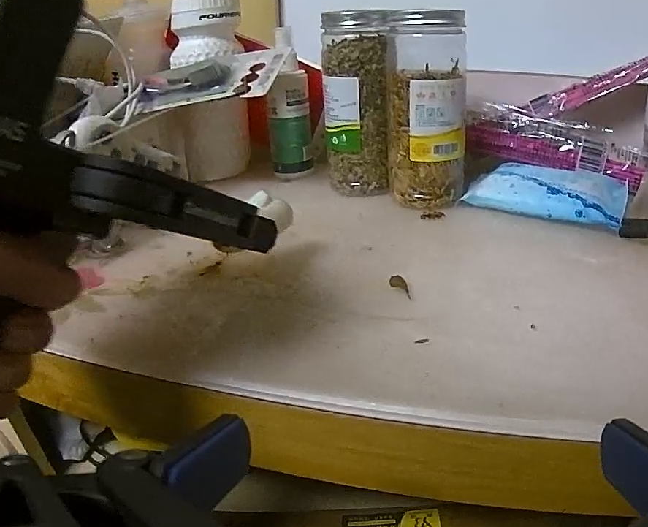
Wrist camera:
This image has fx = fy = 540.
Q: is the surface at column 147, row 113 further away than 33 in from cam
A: no
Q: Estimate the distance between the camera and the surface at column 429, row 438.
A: 8.3 in
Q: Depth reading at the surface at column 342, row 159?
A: 16.7 in
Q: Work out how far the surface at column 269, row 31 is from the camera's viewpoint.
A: 21.5 in
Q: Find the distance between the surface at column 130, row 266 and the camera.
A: 13.7 in
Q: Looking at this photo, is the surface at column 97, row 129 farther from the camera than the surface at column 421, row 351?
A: yes
